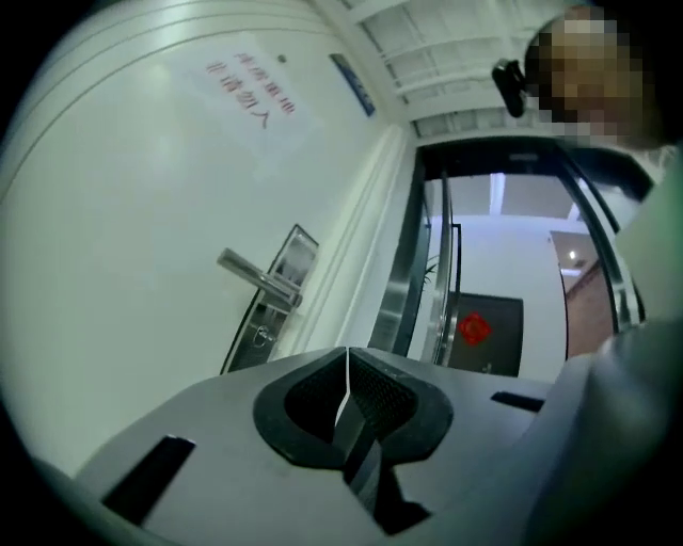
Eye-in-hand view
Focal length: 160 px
Question: Depth check: is pixel <472, 338> in front of pixel <317, 183> from the camera's point of view?
Answer: No.

Question: For this image, determine the depth of pixel <417, 205>. In inches, please. Answer in a sentence.
Answer: In camera coordinates, pixel <417, 205> has a depth of 27.9 inches.

Question: Between pixel <394, 267> and pixel <417, 205>, what's the distance (inches)? Answer in a sentence.
Answer: The 3D distance between pixel <394, 267> and pixel <417, 205> comes to 14.6 inches.

